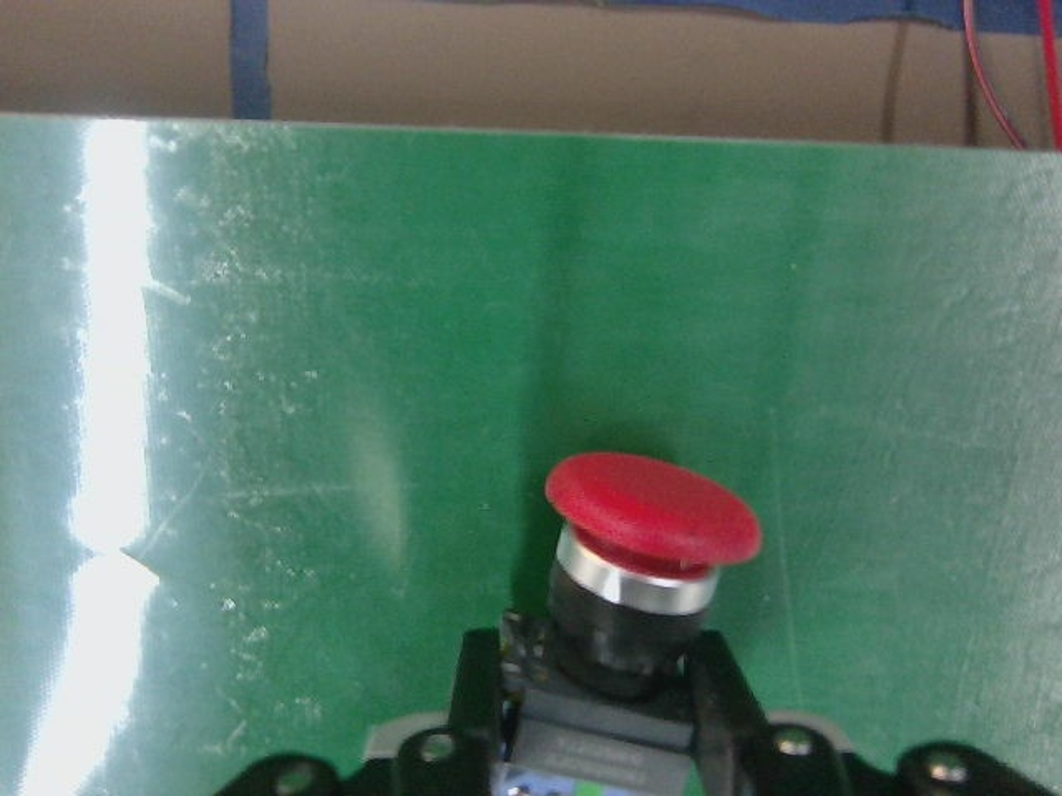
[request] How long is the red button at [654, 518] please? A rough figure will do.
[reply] About 0.04 m.
